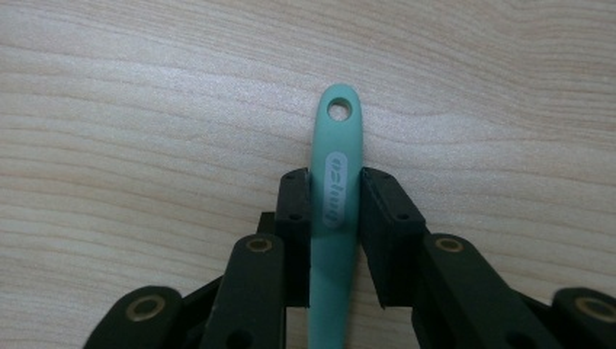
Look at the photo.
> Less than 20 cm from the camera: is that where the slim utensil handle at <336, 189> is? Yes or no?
Yes
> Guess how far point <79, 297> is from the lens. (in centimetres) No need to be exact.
11 cm
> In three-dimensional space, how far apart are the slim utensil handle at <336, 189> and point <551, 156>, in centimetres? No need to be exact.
8 cm
